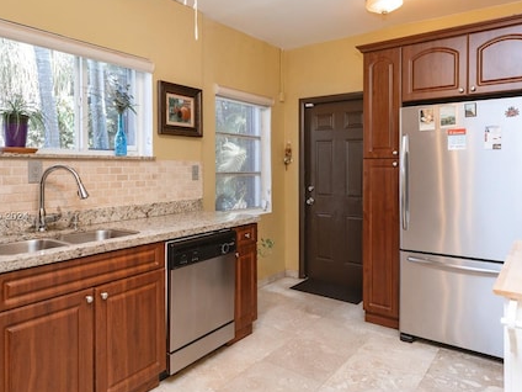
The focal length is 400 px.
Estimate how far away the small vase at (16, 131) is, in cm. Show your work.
Edges: (15, 115), (15, 148)
Real span ≈ 17.5 cm
Span in the image = 148 - 115 = 33 px
Distance from the camera = focal length * real span / span in the image = 400 * 17.5 / 33 = 212.1 cm
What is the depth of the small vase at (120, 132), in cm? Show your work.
Edges: (121, 113), (120, 156)
Real span ≈ 29.9 cm
Span in the image = sqrt((121 - 120)^2 + (156 - 113)^2) = 43 px
Distance from the camera = focal length * real span / span in the image = 400 * 29.9 / 43 = 278.1 cm
